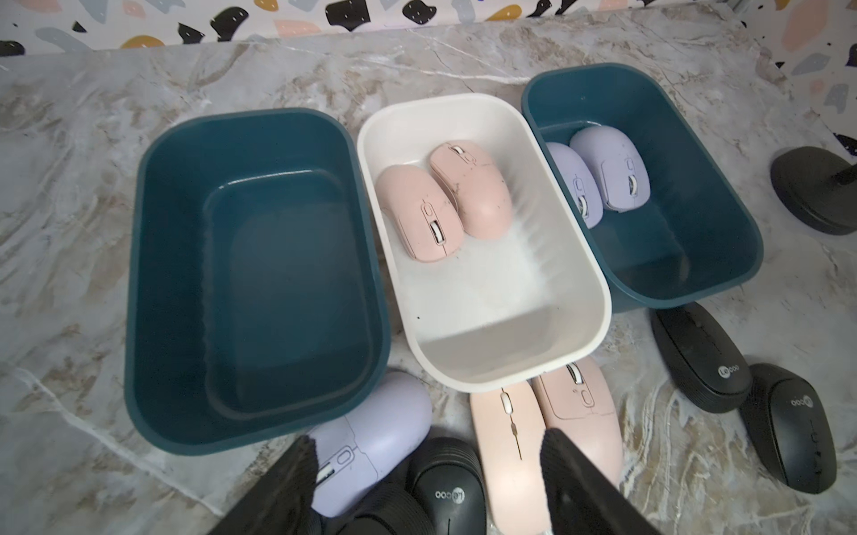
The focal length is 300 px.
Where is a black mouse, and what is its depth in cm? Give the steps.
Position in the image: (444, 485)
Edge pixels: (408, 491), (482, 483)
Apparent size = sqrt((482 - 408)^2 + (491 - 483)^2) = 74 px
Physical size: about 5.3 cm
Depth = focal length * physical size / apparent size = 300 * 5.3 / 74 = 21.5 cm
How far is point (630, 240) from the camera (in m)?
0.32
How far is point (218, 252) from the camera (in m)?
0.27
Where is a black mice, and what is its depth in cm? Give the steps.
Position in the image: (703, 359)
Edge pixels: (669, 370), (732, 341)
Apparent size = sqrt((732 - 669)^2 + (370 - 341)^2) = 69 px
Physical size: about 6.0 cm
Depth = focal length * physical size / apparent size = 300 * 6.0 / 69 = 26.1 cm
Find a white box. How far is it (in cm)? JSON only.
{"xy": [504, 310], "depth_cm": 28.7}
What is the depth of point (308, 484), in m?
0.09
